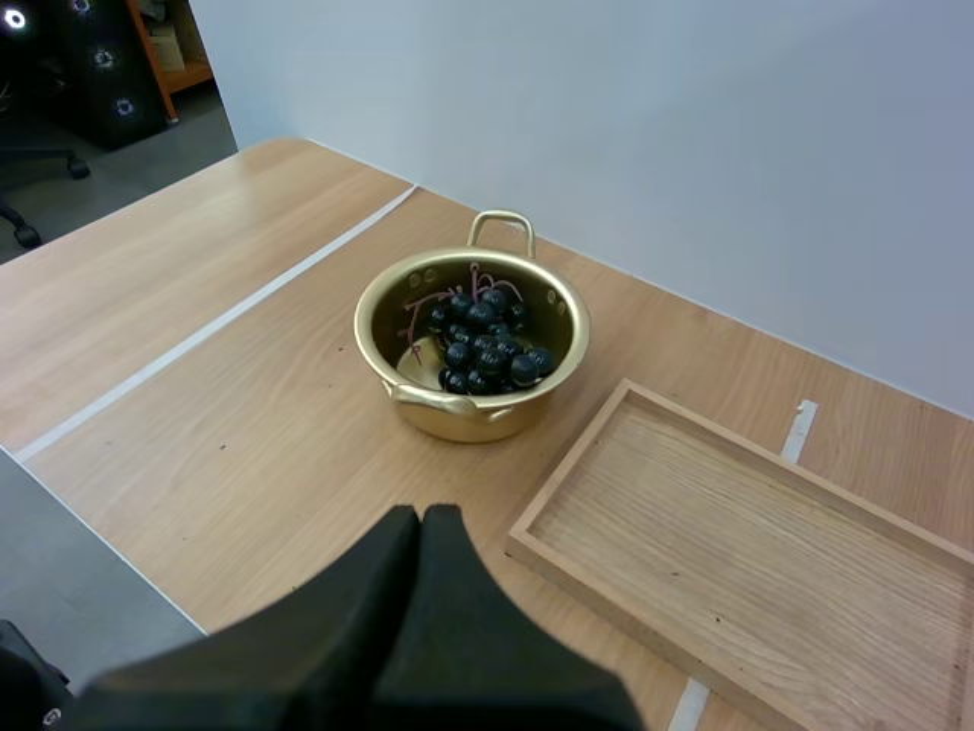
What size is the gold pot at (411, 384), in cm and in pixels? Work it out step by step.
True span ≈ 15.8 cm
Opposite edges: (425, 253), (532, 422)
Apparent span = √((532 - 425)² + (422 - 253)²) = 200 px
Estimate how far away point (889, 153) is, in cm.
38.8
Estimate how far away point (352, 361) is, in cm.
48.1
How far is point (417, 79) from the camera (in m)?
0.577
